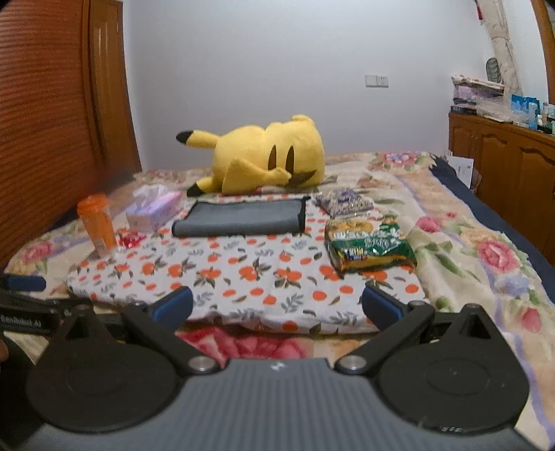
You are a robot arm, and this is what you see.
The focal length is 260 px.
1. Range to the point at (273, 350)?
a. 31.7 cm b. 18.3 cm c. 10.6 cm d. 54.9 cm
a.
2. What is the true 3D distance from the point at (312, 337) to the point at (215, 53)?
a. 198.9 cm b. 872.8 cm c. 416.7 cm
a.
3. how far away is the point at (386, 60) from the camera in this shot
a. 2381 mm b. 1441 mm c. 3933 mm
b.
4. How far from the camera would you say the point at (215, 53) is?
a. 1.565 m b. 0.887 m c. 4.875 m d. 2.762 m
a.
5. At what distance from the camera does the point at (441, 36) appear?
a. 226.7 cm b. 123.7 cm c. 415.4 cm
b.
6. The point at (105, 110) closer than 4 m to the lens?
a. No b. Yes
b.
